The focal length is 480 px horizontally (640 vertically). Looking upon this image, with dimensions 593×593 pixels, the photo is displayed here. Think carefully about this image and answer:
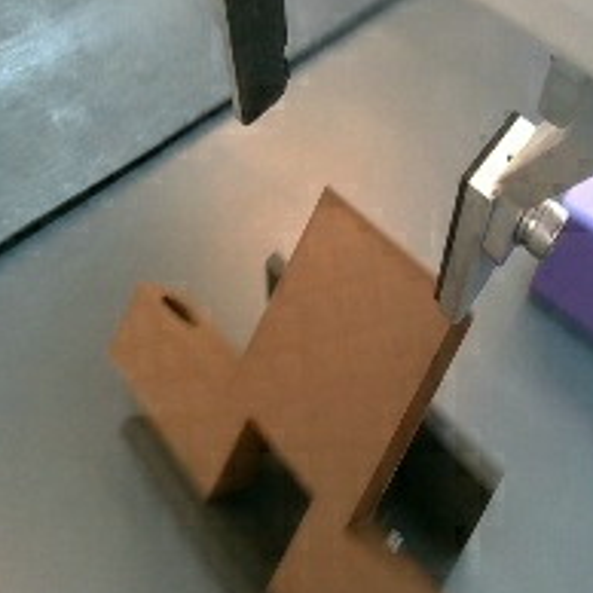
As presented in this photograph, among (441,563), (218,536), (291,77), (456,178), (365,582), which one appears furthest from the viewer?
(291,77)

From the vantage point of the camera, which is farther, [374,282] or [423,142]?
[423,142]

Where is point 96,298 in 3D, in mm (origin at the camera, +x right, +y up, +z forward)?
(-111, -1, 272)

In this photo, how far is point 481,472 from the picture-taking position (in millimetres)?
168

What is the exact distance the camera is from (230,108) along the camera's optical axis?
0.367 metres

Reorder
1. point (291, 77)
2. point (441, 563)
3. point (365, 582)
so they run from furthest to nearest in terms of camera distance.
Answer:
point (291, 77)
point (441, 563)
point (365, 582)

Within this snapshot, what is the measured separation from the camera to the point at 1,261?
0.940 feet

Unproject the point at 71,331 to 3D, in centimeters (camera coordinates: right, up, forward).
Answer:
(-12.0, -1.4, 26.1)

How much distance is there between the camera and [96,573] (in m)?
0.200

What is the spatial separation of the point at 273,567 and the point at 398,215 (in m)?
0.186

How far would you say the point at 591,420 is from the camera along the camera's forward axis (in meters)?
0.233

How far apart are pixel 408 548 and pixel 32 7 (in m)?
0.316

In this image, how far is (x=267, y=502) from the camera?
207mm

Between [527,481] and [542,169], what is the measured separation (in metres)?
0.159

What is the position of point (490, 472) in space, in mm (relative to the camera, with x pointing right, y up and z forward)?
(70, -48, 168)

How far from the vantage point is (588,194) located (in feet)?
0.778

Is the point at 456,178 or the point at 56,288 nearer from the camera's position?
the point at 56,288

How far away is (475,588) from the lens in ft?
0.639

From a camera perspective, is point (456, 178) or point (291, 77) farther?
point (291, 77)

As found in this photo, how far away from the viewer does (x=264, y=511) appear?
0.670ft

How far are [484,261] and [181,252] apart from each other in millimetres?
205

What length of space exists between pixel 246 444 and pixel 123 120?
0.210 m

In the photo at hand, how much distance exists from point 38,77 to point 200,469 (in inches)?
8.81
